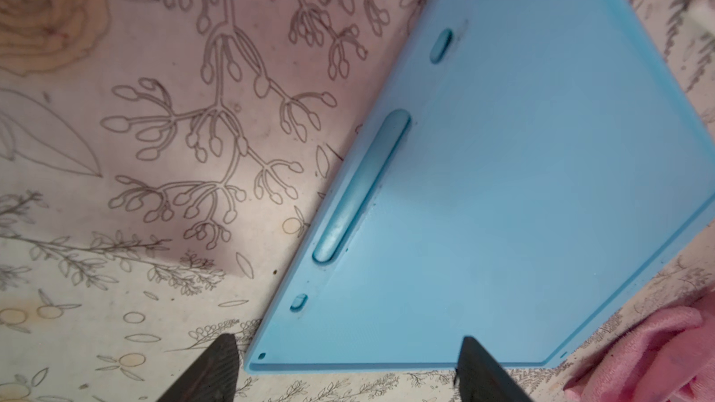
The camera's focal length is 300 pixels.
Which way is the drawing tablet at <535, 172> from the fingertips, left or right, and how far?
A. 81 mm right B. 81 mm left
A

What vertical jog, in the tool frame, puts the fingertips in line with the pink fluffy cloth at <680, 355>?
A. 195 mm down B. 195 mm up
A

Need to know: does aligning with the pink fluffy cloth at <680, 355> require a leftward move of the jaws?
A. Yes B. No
B

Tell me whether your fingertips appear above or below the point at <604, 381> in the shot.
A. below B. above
B

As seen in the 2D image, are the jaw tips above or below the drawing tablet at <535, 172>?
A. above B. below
B

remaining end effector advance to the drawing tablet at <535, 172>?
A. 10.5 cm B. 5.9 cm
B

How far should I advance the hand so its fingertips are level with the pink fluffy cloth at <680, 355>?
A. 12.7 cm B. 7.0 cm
A

